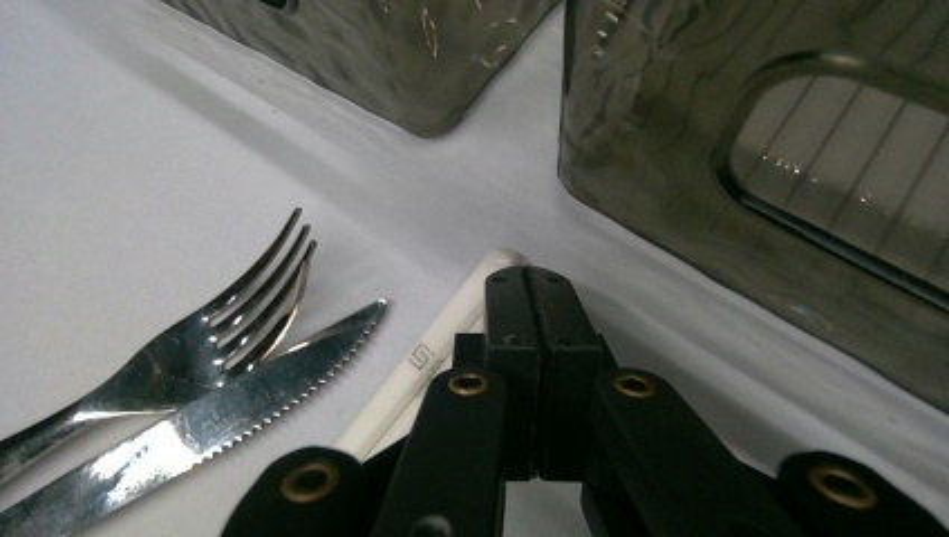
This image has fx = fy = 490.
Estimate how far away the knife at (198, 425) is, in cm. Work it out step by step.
Actual size ≈ 1.3 cm
Edges: (187, 405), (214, 454)
Size in pixels = √((214 − 187)² + (454 − 405)²) = 56 px
Distance from the camera = focal length × actual size / size in pixels = 490 × 1.3 / 56 = 11.4 cm
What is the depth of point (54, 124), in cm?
16.4
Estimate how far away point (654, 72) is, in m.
0.074
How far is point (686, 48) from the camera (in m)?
0.067
